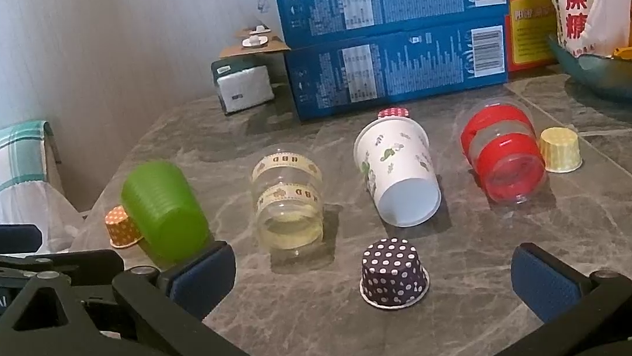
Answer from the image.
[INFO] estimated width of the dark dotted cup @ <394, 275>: 47 mm
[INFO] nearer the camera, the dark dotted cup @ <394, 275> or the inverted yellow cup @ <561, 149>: the dark dotted cup
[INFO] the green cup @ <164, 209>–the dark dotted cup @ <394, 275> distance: 203 mm
